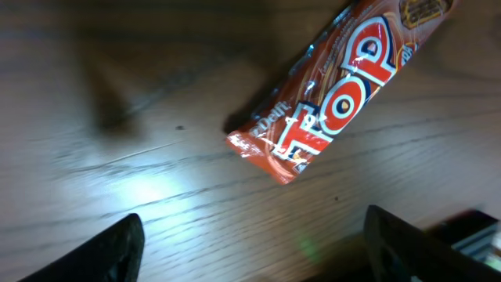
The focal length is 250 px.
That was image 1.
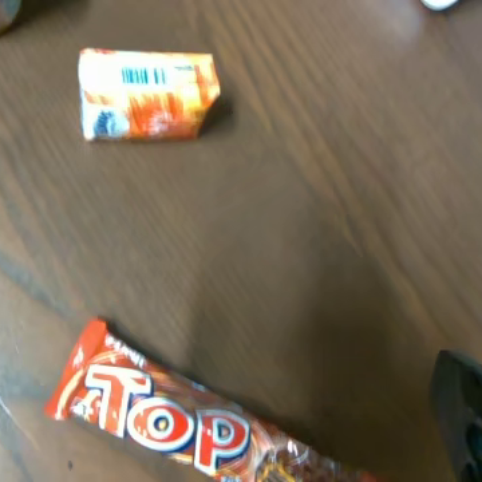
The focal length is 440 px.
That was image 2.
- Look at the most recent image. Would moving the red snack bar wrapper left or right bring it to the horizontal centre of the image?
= right
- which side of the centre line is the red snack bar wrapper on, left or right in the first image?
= right
